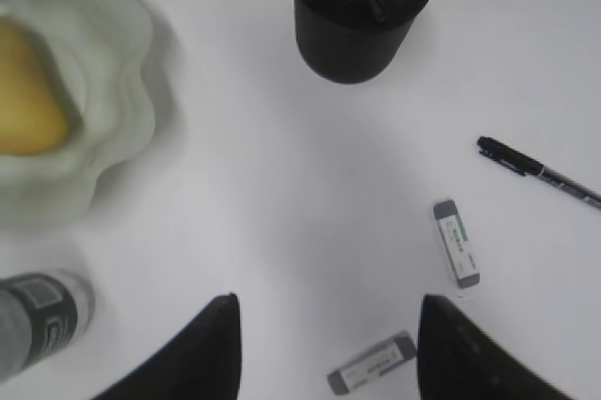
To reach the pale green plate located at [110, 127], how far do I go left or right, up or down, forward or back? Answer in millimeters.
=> left 140 millimeters, up 1 millimeter, forward 217 millimeters
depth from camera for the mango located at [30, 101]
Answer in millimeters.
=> 313 millimeters
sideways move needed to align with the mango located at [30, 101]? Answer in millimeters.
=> left 187 millimeters
